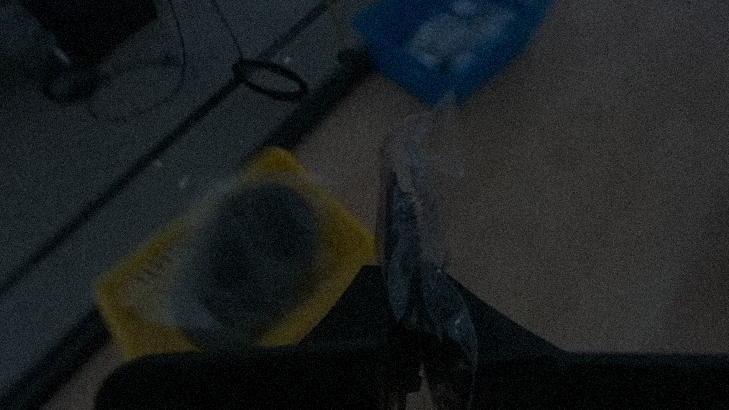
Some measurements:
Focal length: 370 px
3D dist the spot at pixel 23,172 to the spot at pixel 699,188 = 178.6 cm
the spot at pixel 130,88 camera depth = 146.3 cm
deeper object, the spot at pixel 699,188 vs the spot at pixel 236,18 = the spot at pixel 236,18
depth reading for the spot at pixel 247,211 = 23.3 cm
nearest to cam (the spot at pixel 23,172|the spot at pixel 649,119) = the spot at pixel 649,119
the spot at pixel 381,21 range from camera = 34.1 cm
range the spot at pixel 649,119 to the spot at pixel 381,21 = 24.6 cm
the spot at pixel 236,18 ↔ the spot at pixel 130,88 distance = 53.7 cm
